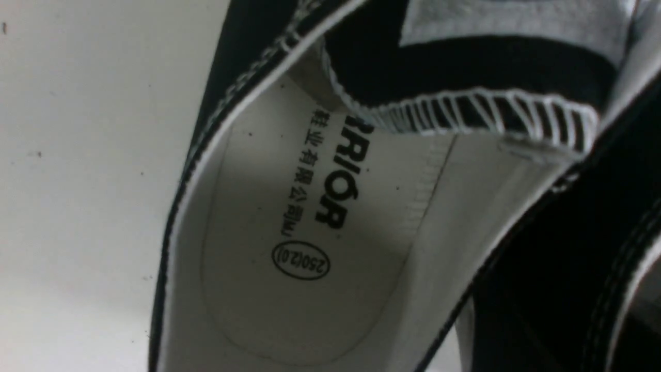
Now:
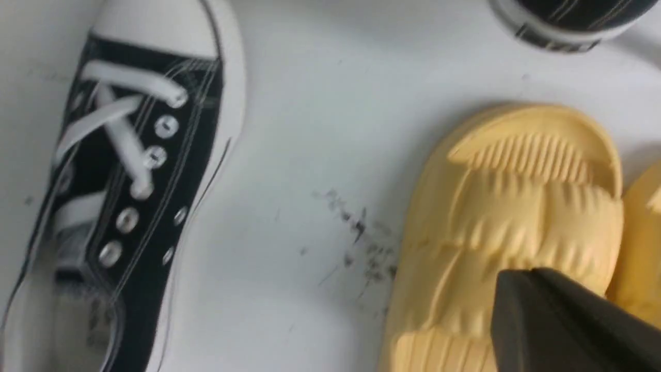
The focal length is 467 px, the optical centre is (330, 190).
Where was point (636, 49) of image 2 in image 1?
out of view
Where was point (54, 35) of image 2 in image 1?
out of view
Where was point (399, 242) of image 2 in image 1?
out of view
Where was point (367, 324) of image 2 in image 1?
out of view
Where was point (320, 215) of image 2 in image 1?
out of view
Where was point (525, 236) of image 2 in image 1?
out of view
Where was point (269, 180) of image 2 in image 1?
out of view
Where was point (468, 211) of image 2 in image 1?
out of view
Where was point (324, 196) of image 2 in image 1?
out of view
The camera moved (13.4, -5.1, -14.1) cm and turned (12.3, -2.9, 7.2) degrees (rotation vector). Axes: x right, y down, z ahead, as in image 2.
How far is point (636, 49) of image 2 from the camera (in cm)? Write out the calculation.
Match in image 1: out of view, so can't triangulate
Estimated depth ≈ 26.7 cm
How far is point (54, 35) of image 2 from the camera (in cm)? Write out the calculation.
Match in image 1: out of view, so can't triangulate
Estimated depth ≈ 29.3 cm
